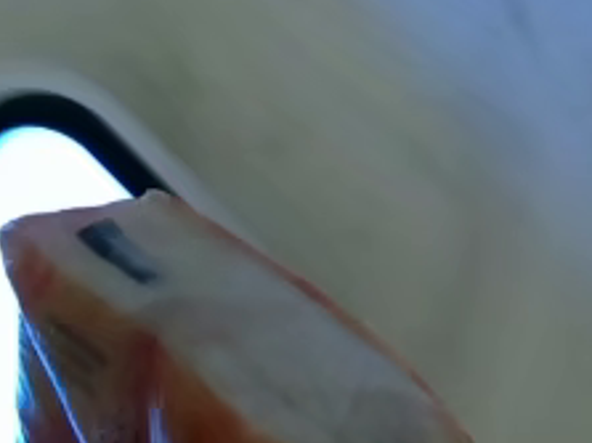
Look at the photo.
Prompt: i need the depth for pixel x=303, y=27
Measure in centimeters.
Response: 18.8 cm.

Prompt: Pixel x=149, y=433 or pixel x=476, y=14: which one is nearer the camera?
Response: Pixel x=149, y=433.

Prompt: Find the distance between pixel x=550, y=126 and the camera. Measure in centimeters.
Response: 18.0 cm.

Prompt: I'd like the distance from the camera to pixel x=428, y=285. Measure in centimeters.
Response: 21.0 cm.

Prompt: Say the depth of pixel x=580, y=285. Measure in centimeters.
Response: 19.6 cm.

